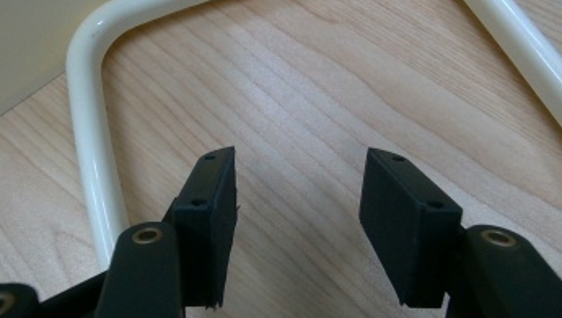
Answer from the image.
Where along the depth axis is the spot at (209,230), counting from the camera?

7.0 centimeters

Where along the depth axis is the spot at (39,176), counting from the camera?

12.0 centimeters

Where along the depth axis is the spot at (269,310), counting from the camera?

10.6 centimeters

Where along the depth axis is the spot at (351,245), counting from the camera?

11.4 centimeters

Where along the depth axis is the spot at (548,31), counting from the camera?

14.6 centimeters

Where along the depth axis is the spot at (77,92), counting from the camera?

11.6 centimeters

